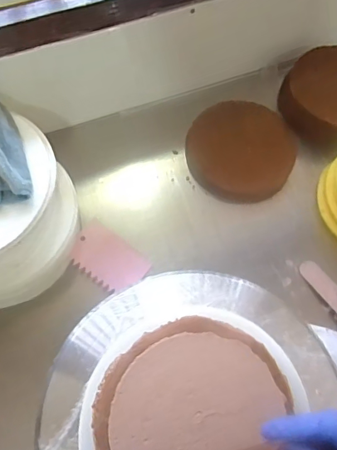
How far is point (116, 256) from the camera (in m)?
0.622
